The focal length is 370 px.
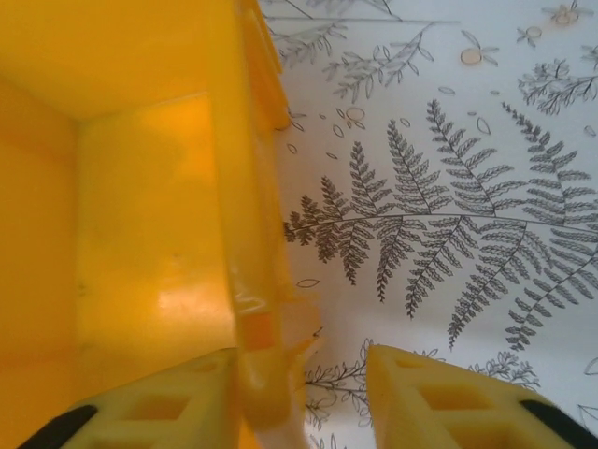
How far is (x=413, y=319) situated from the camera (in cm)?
14.1

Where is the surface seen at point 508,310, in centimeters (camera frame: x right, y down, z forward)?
(7.8, 3.2, 13.7)

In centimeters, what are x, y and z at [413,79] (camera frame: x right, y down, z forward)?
(5.0, -6.5, 16.3)

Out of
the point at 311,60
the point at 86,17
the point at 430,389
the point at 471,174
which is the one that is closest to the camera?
the point at 430,389

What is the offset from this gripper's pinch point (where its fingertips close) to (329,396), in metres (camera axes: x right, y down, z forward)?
(0.009, 0.031, 0.047)

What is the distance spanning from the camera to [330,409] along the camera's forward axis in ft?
0.46

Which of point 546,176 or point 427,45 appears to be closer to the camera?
point 546,176

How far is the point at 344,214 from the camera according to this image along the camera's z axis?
0.510 feet

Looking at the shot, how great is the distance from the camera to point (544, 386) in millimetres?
130

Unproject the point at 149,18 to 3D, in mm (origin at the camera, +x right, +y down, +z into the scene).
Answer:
(-56, -75, 132)

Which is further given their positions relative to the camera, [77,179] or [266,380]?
[77,179]

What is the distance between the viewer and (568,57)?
6.01 inches

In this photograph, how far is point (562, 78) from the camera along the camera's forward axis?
15.1 centimetres

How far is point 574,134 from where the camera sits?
146mm

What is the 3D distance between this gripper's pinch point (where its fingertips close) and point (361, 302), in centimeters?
5.7

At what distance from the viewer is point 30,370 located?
0.457 ft

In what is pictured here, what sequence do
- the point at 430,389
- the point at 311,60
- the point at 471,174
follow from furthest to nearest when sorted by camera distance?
the point at 311,60
the point at 471,174
the point at 430,389

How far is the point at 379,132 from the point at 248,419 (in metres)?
0.13

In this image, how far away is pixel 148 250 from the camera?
0.539 feet

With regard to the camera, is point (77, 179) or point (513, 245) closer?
point (513, 245)

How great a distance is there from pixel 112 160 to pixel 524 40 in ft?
0.65

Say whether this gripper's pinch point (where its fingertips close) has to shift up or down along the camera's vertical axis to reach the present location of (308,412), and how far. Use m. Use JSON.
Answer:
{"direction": "down", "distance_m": 0.038}

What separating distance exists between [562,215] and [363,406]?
10.7 cm

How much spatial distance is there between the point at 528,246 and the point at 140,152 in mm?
174

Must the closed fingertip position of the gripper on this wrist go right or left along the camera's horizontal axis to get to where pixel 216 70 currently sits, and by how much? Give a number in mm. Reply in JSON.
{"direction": "left", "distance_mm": 22}

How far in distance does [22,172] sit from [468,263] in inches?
7.32

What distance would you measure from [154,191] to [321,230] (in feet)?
0.26
